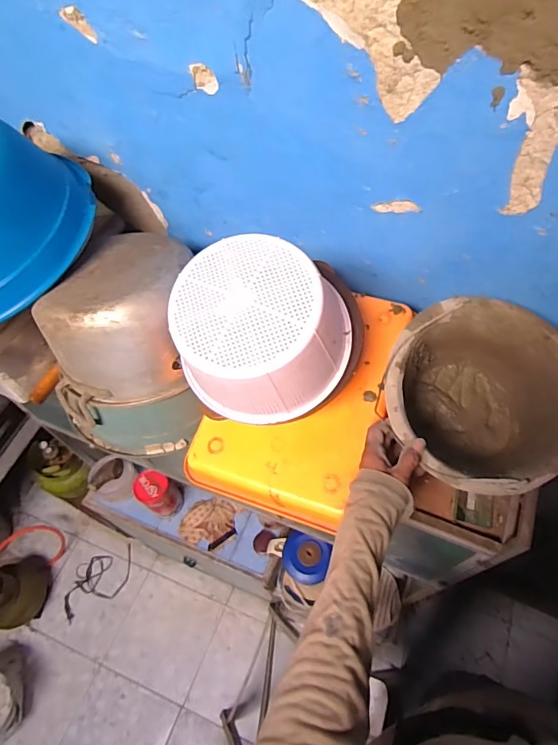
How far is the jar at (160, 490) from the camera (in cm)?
134.3
